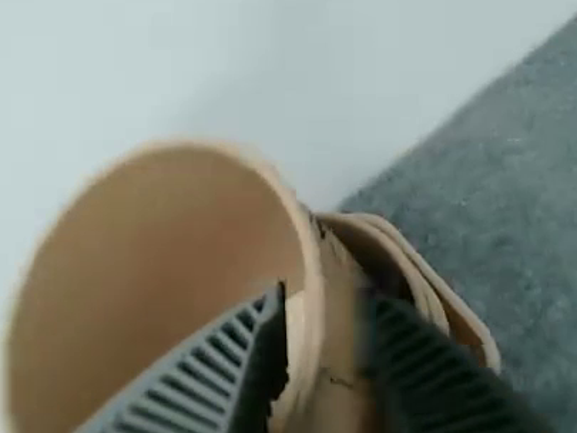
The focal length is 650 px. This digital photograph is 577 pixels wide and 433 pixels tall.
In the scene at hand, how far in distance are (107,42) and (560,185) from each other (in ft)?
0.713

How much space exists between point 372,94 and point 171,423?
0.283 meters

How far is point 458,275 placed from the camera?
0.945 feet

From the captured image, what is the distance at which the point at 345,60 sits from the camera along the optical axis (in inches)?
13.76

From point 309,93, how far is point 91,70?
0.113m

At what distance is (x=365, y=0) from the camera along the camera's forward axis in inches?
13.39

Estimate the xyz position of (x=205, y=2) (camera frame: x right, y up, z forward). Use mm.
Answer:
(-39, 101, 306)

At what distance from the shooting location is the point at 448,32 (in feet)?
1.144

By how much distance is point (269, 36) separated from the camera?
1.100 feet

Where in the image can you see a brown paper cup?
[153,285]

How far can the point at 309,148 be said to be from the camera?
357 millimetres

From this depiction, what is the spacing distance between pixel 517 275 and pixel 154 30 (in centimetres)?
20.0

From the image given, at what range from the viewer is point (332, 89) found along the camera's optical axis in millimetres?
351

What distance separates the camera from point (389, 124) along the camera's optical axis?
35.5 cm

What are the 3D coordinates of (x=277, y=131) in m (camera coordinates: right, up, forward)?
(-0.006, 0.047, 0.358)
